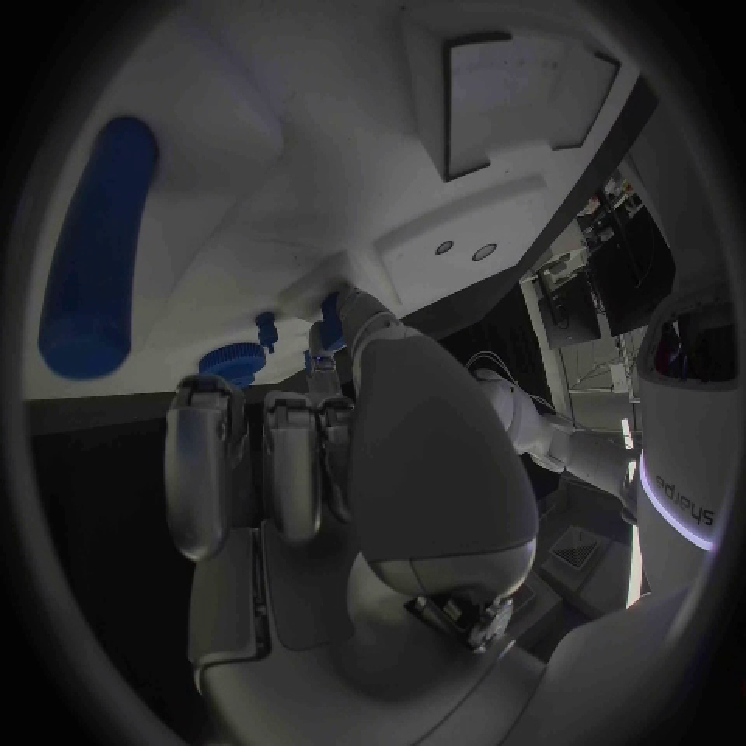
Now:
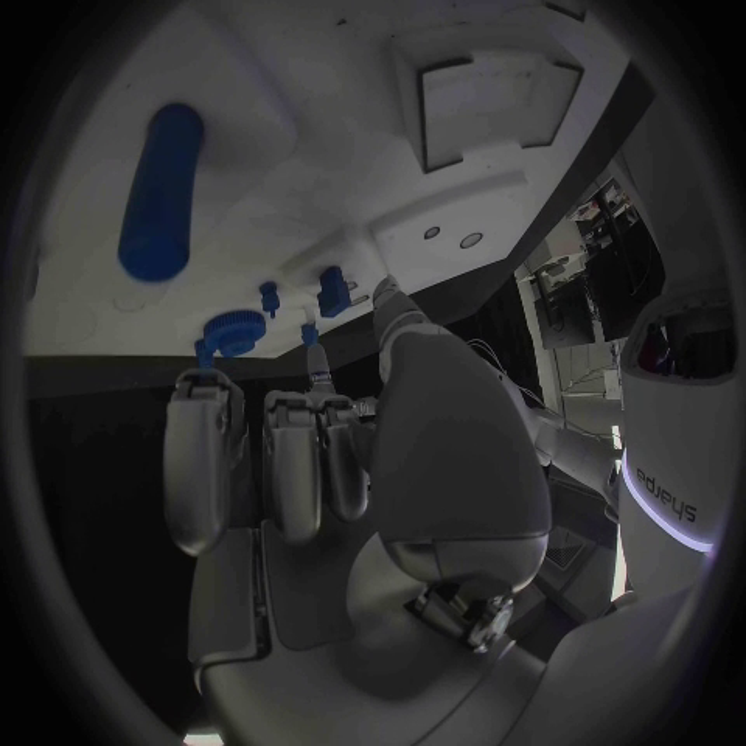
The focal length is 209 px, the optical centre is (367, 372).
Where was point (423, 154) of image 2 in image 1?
[445, 157]
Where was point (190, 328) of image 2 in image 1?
[184, 365]
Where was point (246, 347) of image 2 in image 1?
[245, 381]
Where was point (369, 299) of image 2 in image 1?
hidden
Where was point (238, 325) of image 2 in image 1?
[235, 360]
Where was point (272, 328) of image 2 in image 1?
[273, 359]
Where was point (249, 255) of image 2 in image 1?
[239, 287]
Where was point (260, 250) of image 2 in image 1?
[251, 281]
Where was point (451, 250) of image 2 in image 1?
[463, 264]
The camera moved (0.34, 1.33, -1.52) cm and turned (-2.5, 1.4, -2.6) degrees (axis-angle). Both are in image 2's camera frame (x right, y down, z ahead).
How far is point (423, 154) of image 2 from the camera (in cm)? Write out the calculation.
Match in image 1: (445, 157)
Lens distortion: too large to triangulate
Depth ≈ 6.0 cm
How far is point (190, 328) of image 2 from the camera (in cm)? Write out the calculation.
Match in image 1: (184, 365)
Lens distortion: too large to triangulate
Depth ≈ 14.3 cm
